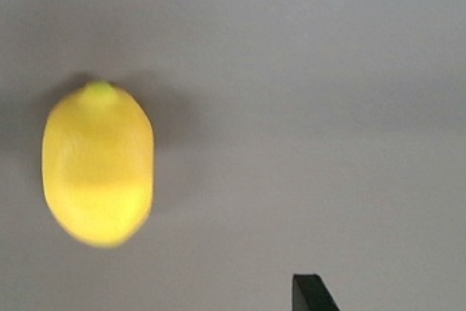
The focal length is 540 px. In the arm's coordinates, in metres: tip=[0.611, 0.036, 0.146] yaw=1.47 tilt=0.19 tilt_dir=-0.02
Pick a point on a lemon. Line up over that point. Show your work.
Lemon: at (96, 163)
Going straight down, the gripper lands at: (142, 138)
Offset right in the image ≈ -0.022 m
Offset up in the image ≈ -0.006 m
Image right, in the arm's axes = (cos(yaw), sin(yaw)) = (cos(1.47), sin(1.47)) = (0.101, 0.995)
Image up, in the arm's axes = (-sin(yaw), cos(yaw)) = (-0.995, 0.101)
Move = offset right * image right + offset up * image up = -0.022 * (0.101, 0.995) + (-0.006) * (-0.995, 0.101) = (0.004, -0.022) m
Target = tip + move = (0.611, 0.036) + (0.004, -0.022) = (0.615, 0.014) m
Distance to move = sqrt(0.004^2 + (-0.022)^2) = 0.022 m
Lined up to begin with (within 0.02 m)? 0.022 >= 0.02, so no
